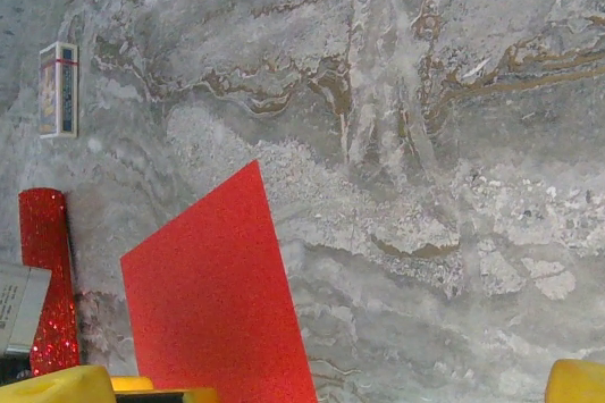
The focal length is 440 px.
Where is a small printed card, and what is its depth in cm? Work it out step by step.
Location: (58, 87)
Endpoints: (59, 42), (59, 136)
Size in the image = 136 - 42 = 94 px
Actual size ≈ 8.8 cm
Distance = focal length * actual size / size in the image = 440 * 8.8 / 94 = 41.2 cm
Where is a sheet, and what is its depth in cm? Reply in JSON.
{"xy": [224, 332], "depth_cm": 26.4}
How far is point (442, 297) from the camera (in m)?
0.168
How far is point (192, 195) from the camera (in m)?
0.288
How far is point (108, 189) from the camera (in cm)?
38.2
